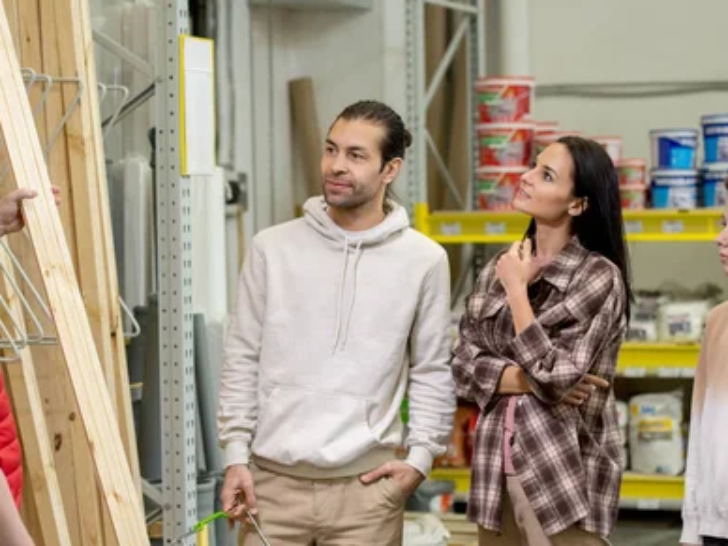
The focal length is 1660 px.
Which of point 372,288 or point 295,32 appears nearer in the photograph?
point 372,288

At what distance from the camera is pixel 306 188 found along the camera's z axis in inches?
302

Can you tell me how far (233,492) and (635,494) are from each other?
4158 millimetres

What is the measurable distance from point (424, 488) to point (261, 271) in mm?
3496

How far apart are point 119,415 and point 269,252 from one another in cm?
76

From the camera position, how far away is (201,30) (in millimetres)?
6968

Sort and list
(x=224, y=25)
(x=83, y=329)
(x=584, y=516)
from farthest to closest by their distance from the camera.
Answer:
(x=224, y=25), (x=584, y=516), (x=83, y=329)

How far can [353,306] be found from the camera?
341 centimetres

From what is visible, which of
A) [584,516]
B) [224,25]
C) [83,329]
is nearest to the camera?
[83,329]

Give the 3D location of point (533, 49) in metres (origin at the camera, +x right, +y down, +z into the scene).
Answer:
(0.86, -1.13, 8.43)

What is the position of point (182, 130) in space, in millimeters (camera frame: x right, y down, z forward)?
(-407, -320, 3721)

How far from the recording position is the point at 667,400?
7.28 meters

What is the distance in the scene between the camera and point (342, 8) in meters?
7.82

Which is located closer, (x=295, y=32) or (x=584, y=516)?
(x=584, y=516)

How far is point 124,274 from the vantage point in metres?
4.70

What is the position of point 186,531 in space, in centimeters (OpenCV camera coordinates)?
(-40, 59, 373)

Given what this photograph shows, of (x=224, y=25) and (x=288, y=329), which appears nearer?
(x=288, y=329)

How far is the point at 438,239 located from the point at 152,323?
289cm

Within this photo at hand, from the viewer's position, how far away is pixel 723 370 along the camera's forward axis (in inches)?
128

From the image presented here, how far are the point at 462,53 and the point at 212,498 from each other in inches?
164

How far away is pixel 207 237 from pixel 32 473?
63.4 inches

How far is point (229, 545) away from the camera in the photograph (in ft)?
15.3

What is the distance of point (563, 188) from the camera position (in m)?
3.46
